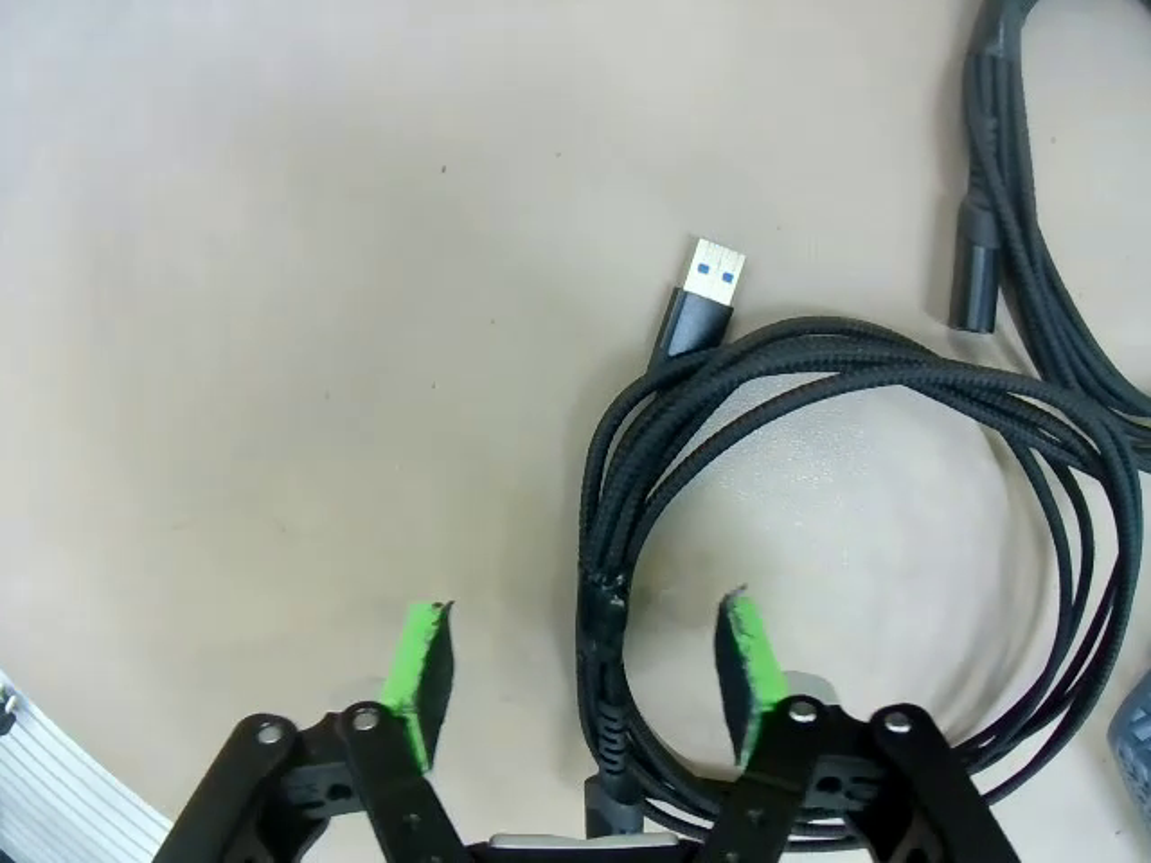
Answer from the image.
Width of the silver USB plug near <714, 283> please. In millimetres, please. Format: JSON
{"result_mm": 11}
